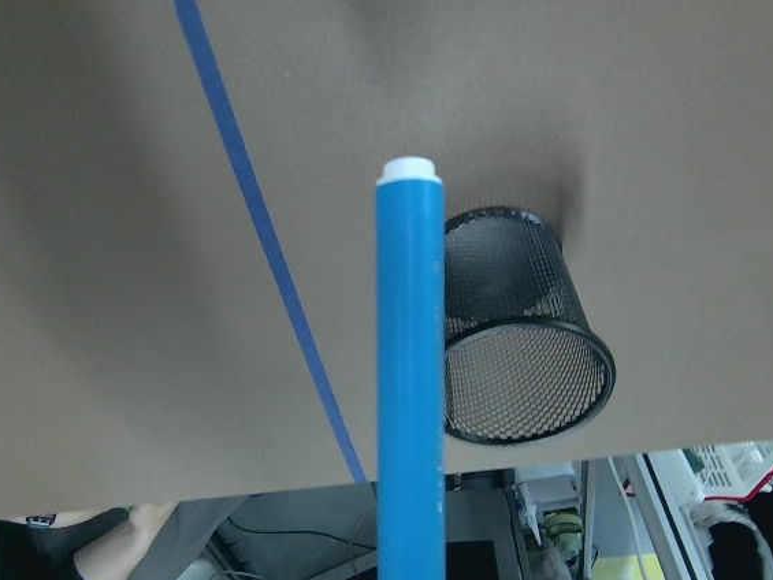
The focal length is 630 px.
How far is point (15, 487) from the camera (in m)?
0.524
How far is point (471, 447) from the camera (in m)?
0.476
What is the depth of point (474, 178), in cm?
32.4
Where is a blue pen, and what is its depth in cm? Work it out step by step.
Location: (411, 197)
Endpoints: (379, 406), (442, 406)
Apparent span = 442 - 379 = 63 px
True span ~ 1.2 cm
Depth = focal length * true span / apparent span = 630 * 1.2 / 63 = 12.0 cm
